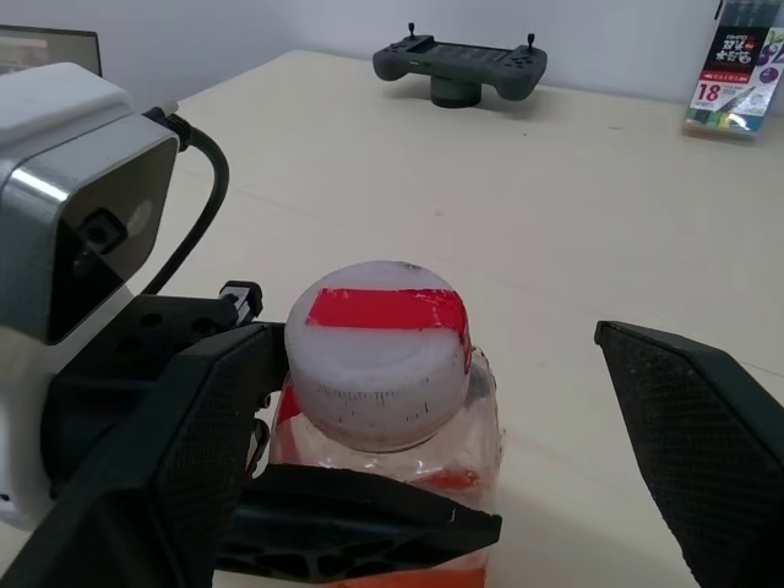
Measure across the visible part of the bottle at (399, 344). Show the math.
True size ≈ 4.6 cm
Endpoints: (382, 474), (410, 265)
Size in the image = sqrt((410 - 382)^2 + (474 - 265)^2) = 211 px
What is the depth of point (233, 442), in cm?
7.7
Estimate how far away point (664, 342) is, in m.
0.08
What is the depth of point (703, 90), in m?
0.49
